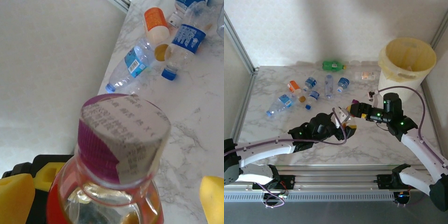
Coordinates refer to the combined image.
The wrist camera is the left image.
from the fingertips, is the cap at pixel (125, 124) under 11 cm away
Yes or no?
Yes.
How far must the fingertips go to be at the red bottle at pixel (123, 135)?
4.9 cm.
